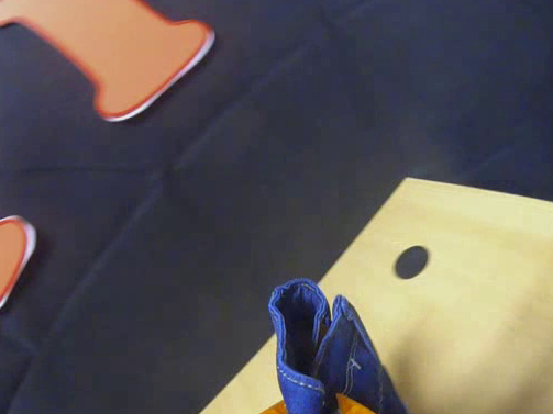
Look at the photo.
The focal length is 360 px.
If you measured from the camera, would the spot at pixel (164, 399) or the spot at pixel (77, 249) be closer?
spot at pixel (77, 249)
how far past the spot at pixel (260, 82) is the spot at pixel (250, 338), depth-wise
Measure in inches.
3
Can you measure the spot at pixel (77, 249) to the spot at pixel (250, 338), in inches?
12
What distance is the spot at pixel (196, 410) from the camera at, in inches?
20
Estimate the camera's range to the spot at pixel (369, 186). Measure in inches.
21
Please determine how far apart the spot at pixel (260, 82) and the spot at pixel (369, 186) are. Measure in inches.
10
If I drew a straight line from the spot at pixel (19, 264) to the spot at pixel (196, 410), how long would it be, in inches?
16
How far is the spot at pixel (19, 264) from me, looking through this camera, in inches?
13
